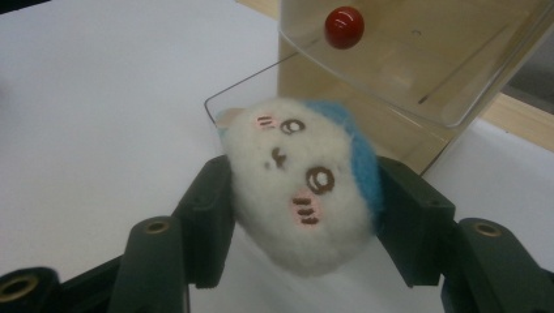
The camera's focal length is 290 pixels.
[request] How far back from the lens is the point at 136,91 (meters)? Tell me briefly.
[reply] The distance from the camera to the point at 136,91 is 0.304 meters.
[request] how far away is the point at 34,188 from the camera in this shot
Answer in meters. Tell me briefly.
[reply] Seen from the camera, the point at 34,188 lies at a depth of 0.229 meters.
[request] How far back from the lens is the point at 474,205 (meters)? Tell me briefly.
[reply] From the viewpoint of this photo, the point at 474,205 is 0.231 meters away.
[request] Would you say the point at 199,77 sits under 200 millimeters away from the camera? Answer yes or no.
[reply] no
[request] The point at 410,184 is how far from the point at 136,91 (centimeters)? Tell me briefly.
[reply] Going straight from the point at 136,91 to the point at 410,184 covers 30.5 centimeters.
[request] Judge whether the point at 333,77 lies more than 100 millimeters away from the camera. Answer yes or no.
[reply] yes
